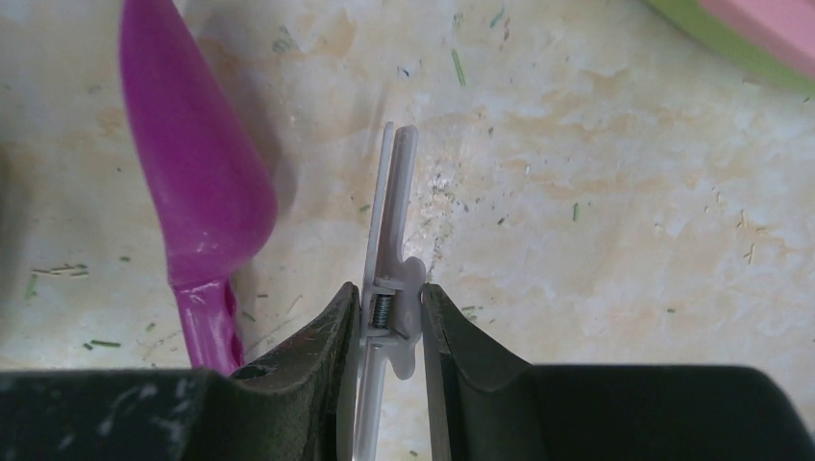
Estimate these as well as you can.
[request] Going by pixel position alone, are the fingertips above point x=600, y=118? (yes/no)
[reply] No.
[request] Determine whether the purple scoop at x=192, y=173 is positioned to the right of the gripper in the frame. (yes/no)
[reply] No
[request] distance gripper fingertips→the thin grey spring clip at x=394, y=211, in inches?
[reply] 1.2 in in a straight line.
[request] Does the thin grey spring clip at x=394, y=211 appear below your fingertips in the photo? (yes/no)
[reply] No.
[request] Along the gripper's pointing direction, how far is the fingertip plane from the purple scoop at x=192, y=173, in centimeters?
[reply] The purple scoop at x=192, y=173 is 3.3 cm ahead.
